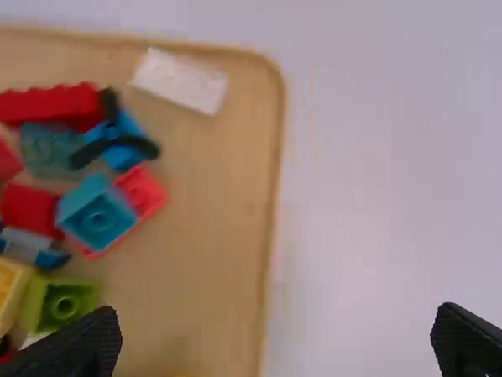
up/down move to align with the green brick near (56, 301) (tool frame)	down by 7 cm
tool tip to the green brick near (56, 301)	18 cm
